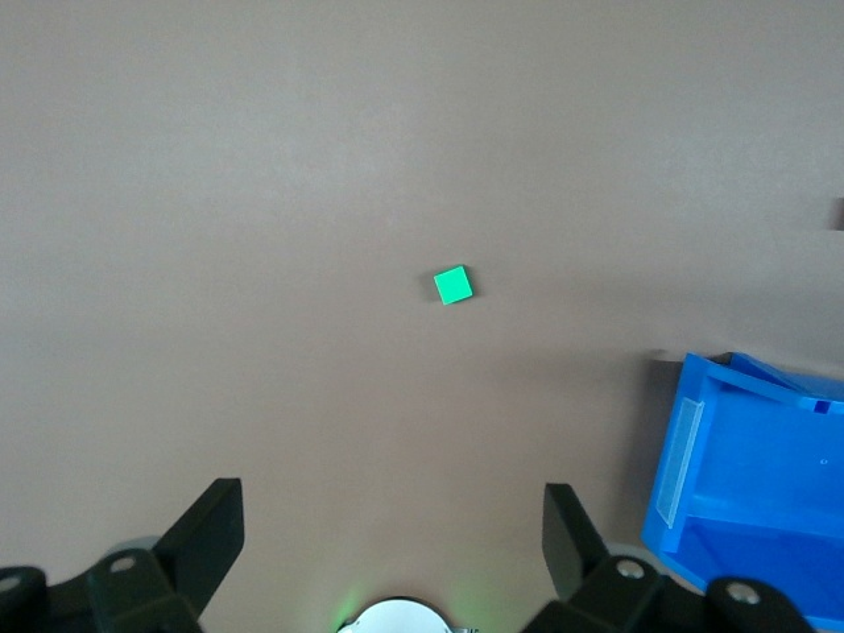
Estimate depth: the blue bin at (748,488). 64 centimetres
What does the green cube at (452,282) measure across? 4 centimetres
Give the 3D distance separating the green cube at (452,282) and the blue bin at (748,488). 45 centimetres
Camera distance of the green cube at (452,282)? 59 centimetres
